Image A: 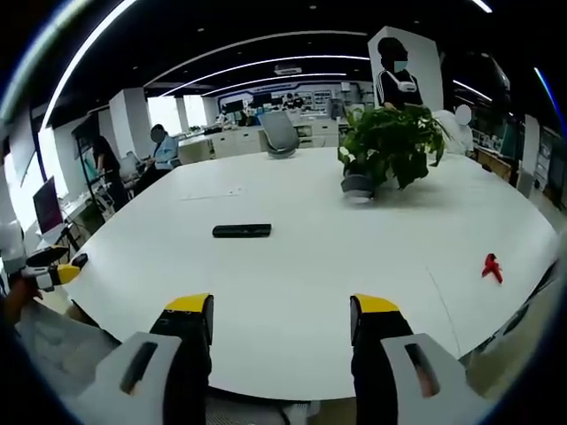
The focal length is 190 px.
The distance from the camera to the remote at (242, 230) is 44.7 centimetres.
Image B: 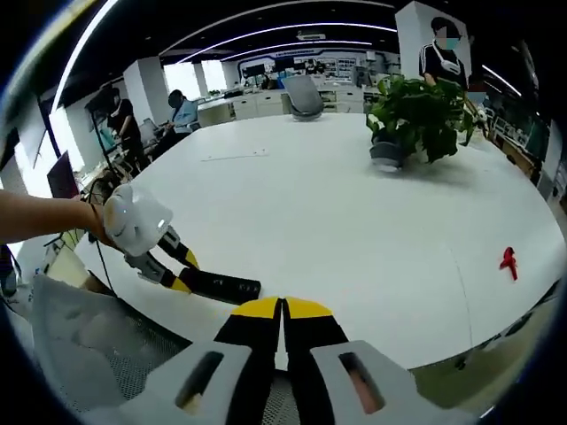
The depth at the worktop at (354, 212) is 35.7 centimetres.
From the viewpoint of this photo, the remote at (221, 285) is 26.6 centimetres away.
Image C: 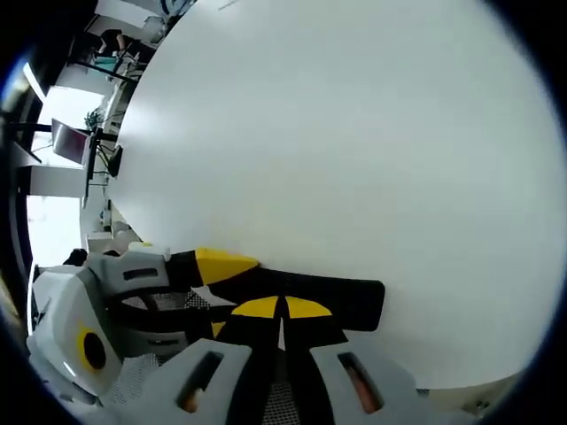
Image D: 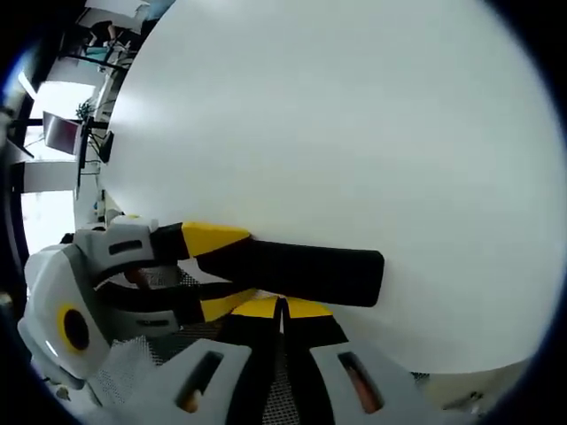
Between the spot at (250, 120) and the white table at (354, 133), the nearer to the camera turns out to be the white table at (354, 133).
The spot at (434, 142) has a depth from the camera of 8.7 centimetres.
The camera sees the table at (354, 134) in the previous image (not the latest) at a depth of 11.9 centimetres.
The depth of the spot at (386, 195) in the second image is 38.1 centimetres.
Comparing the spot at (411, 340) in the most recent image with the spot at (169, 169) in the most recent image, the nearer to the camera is the spot at (411, 340) in the most recent image.
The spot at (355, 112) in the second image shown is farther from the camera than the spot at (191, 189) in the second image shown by 159.6 centimetres.
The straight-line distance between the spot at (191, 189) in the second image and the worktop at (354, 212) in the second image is 46.3 centimetres.
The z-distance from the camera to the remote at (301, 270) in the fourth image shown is 11.4 centimetres.
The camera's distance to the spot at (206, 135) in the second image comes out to 98.3 centimetres.
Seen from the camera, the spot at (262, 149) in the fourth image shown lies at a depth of 14.1 centimetres.
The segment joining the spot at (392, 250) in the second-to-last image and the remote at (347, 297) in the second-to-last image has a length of 4.3 centimetres.
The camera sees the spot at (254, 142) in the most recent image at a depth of 14.4 centimetres.
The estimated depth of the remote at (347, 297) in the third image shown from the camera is 10.9 centimetres.
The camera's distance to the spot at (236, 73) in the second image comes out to 499.0 centimetres.
